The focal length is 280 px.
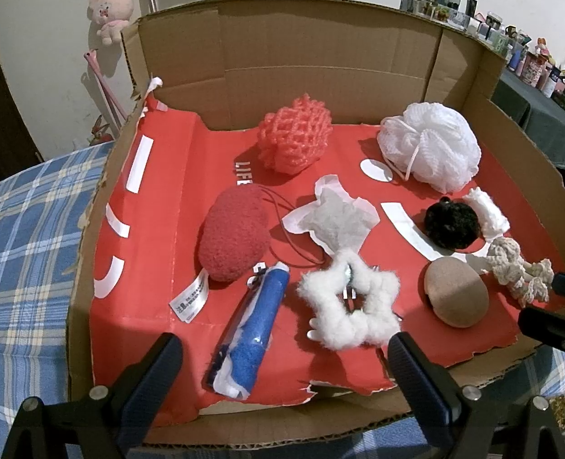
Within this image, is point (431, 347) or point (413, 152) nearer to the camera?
point (431, 347)

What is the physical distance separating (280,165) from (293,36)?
124mm

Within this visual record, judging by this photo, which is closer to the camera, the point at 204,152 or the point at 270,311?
the point at 270,311

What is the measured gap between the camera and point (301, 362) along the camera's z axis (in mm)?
138

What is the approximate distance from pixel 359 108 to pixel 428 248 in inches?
6.61

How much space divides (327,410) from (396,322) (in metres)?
0.06

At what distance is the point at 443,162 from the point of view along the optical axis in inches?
7.81

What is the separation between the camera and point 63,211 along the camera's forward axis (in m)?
0.21

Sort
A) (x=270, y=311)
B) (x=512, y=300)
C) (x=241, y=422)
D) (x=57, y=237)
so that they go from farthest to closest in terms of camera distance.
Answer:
(x=57, y=237)
(x=512, y=300)
(x=270, y=311)
(x=241, y=422)

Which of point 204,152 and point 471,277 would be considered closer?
point 471,277

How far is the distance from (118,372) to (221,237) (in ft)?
0.30

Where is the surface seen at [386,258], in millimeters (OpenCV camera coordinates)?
(72, 19, 181)

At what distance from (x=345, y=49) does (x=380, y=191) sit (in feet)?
0.46

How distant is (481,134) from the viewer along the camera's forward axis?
252 mm

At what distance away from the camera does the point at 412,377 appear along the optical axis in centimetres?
7.8

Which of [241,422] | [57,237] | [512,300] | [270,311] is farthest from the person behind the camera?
[57,237]

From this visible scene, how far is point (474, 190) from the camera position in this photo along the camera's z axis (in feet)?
0.68

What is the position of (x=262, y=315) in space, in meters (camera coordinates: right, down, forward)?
(-0.010, 0.043, 0.136)

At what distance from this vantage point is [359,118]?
0.924 ft

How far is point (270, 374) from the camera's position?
0.13m

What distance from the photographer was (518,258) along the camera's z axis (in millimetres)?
157

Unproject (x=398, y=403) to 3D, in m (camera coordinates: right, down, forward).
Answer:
(0.054, 0.078, 0.101)
